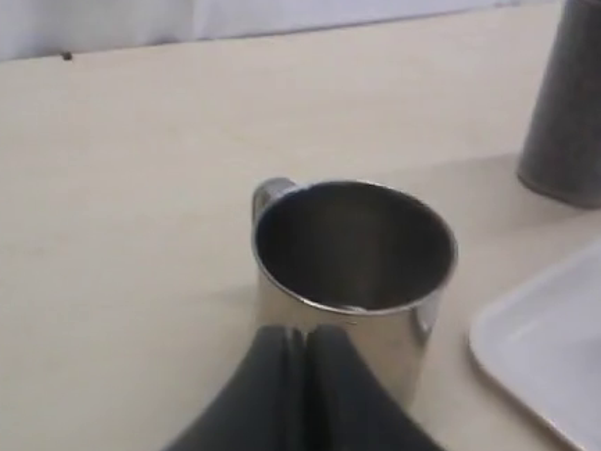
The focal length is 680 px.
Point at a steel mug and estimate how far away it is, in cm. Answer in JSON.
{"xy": [357, 256], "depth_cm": 30.8}
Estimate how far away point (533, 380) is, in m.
0.314
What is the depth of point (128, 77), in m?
0.544
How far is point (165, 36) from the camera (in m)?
0.589
